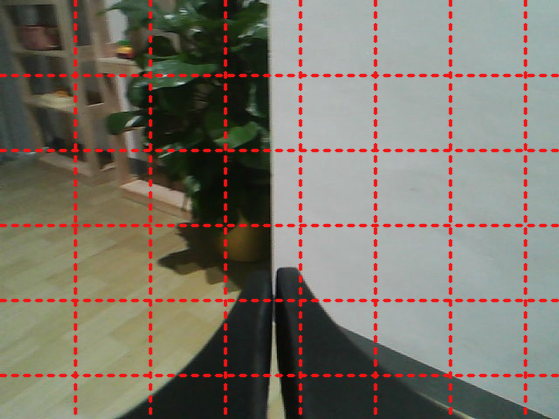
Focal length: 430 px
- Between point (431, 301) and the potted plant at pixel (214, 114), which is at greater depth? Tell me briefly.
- The potted plant at pixel (214, 114), it's more distant.
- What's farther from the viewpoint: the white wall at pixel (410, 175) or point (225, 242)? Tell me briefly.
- Point (225, 242) lies farther out.
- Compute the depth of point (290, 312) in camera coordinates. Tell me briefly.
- It's 0.3 feet away.
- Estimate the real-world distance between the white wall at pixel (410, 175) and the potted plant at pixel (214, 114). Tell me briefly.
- Around 2.2 feet, point to point.
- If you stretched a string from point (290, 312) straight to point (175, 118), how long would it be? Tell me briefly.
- Somewhere around 5.3 feet.
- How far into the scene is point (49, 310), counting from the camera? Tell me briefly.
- 5.3 feet or so.
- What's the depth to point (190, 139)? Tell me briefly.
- It's roughly 5.1 feet from the lens.
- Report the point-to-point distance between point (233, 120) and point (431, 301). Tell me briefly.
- I get 2.7 feet.
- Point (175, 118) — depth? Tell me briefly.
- About 5.4 feet.
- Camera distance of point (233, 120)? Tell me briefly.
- Approximately 4.8 feet.
